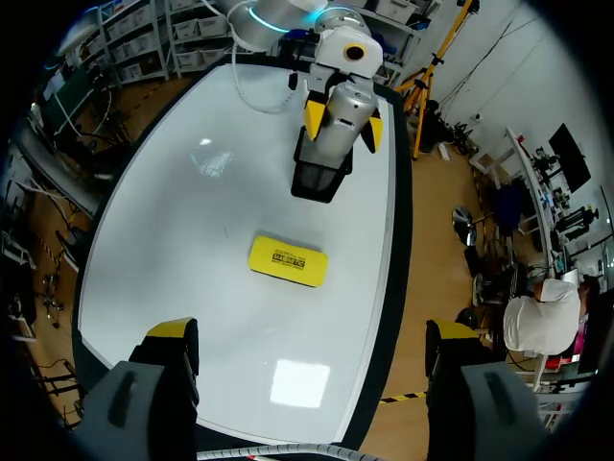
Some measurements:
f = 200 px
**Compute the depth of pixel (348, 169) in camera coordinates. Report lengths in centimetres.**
25.4

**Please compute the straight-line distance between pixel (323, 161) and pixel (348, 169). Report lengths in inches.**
1.4

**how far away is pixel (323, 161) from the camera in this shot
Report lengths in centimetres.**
25.1

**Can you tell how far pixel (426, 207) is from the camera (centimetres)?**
140.8

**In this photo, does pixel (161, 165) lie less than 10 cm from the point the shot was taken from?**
no

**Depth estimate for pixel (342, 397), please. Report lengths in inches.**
9.8

